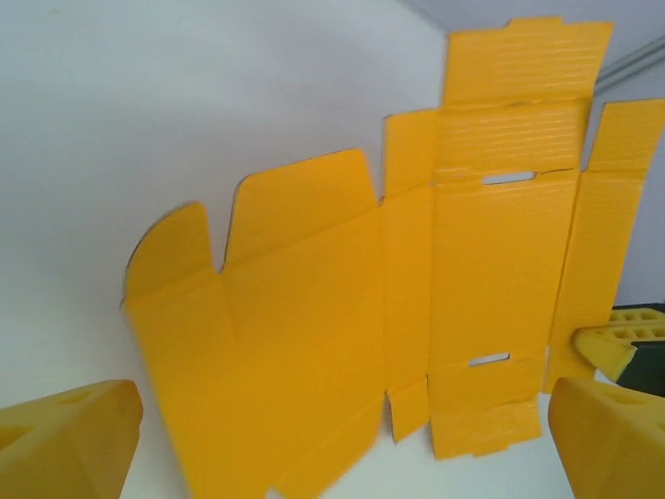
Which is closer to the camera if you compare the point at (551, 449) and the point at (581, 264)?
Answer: the point at (581, 264)
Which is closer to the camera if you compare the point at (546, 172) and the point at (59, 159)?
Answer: the point at (59, 159)
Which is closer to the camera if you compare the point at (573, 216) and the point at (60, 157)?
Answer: the point at (60, 157)
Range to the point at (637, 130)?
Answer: 0.239 meters
